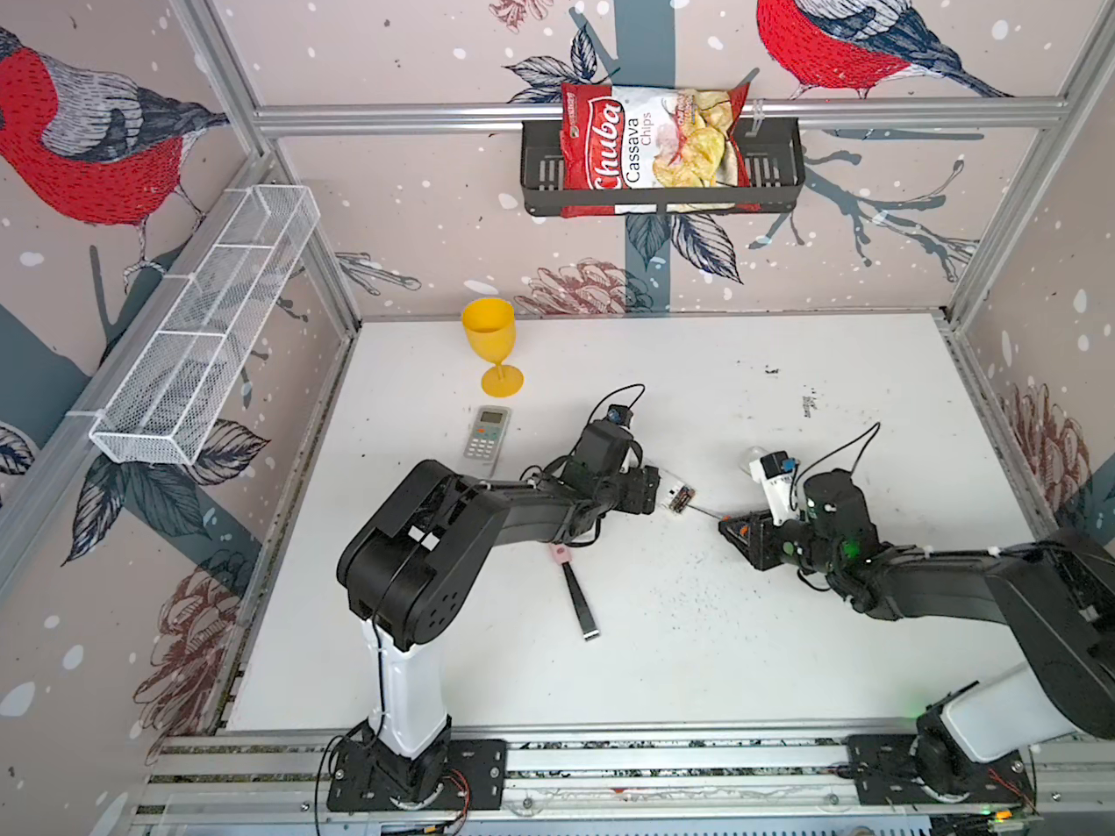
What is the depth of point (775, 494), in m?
0.843
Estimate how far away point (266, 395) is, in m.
1.013
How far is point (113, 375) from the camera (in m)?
0.678
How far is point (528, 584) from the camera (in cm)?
89.6
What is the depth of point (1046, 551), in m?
0.521
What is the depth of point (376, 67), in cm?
91.5
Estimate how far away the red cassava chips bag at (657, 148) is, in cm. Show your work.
Edges: (654, 87), (660, 210)
Real size ≈ 16.3 cm
Apparent size = √((660 - 654)² + (210 - 87)²) = 123 px
Focal length ≈ 640 px
Depth = focal length · real size / apparent size = 640 · 16.3 / 123 = 84.8 cm
